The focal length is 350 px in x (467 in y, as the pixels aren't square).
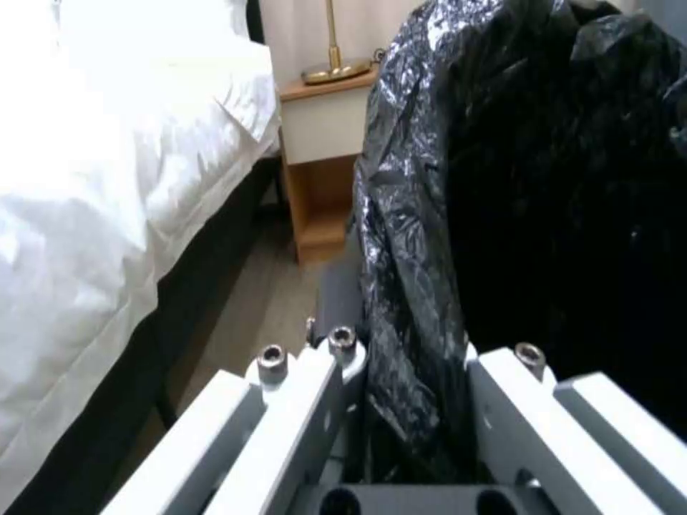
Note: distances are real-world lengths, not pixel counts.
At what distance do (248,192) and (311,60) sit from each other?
0.534 meters

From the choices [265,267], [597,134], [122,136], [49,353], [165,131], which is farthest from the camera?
[265,267]

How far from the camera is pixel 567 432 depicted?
68 mm

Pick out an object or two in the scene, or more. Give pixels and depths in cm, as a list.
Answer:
- black bag [421,236]: 9.7 cm

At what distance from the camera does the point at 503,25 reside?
0.400 feet

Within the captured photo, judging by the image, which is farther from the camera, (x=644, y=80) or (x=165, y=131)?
(x=165, y=131)

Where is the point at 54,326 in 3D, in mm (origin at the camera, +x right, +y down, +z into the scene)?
(-287, 52, 343)

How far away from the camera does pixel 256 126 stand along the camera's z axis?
860 mm

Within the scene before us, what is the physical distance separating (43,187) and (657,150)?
0.494 m

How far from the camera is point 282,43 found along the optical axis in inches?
52.54

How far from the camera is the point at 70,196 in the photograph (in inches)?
15.04

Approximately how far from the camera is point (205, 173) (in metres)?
0.685

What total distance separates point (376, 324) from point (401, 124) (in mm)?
47

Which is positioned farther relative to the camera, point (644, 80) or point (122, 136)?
point (122, 136)

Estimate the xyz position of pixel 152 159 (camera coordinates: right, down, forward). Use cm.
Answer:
(-29.3, -11.2, 53.5)

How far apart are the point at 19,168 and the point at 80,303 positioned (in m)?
0.114

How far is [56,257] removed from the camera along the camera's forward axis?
1.165 ft

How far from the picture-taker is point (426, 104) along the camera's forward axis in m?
0.106
